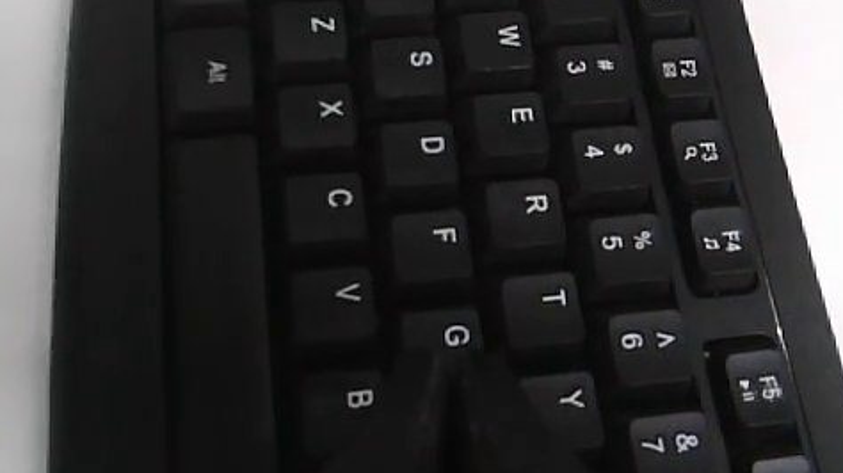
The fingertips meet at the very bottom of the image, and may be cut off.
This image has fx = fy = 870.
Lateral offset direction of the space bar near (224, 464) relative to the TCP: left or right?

left

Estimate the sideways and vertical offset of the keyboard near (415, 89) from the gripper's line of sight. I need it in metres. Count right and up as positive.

-0.006, 0.036

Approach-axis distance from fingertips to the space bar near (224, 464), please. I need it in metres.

0.024

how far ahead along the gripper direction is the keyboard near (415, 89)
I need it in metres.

0.072

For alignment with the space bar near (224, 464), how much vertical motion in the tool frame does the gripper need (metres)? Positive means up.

-0.018

